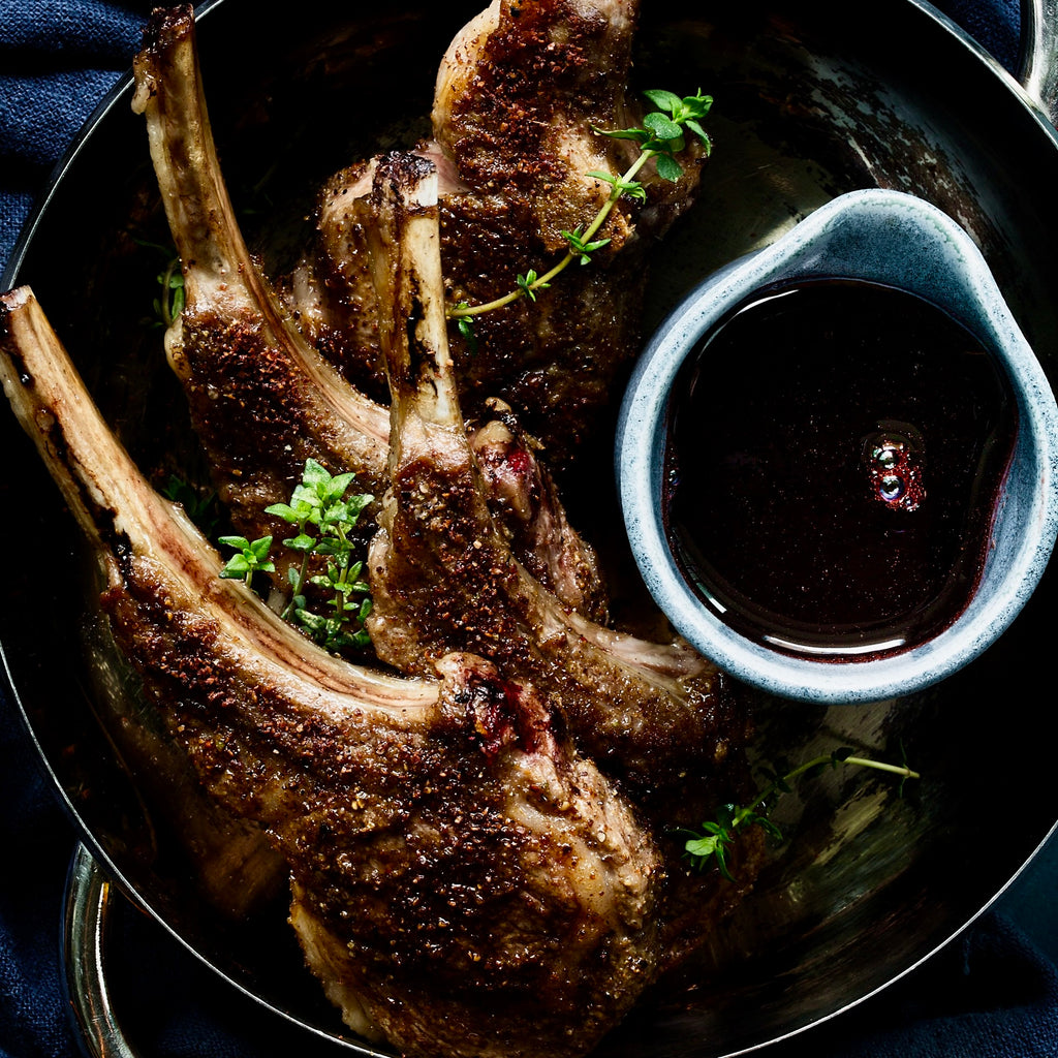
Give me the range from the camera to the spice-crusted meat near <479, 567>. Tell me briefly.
Maybe 32.4 cm.
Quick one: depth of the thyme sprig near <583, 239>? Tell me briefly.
33.4 cm from the camera.
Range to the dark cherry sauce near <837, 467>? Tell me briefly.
The depth is 33.6 cm.
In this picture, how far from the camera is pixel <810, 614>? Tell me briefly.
33.7 cm, roughly.
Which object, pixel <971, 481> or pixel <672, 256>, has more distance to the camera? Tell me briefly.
The more distant is pixel <672, 256>.
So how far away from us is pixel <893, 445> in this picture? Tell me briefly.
Looks like 33.5 cm.
